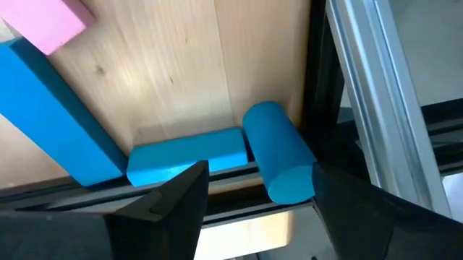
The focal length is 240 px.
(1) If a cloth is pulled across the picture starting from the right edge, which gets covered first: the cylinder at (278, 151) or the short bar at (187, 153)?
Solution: the cylinder
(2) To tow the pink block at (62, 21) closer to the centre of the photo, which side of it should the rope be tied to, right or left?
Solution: right
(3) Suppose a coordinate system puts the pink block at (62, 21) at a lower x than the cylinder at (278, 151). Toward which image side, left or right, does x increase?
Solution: right
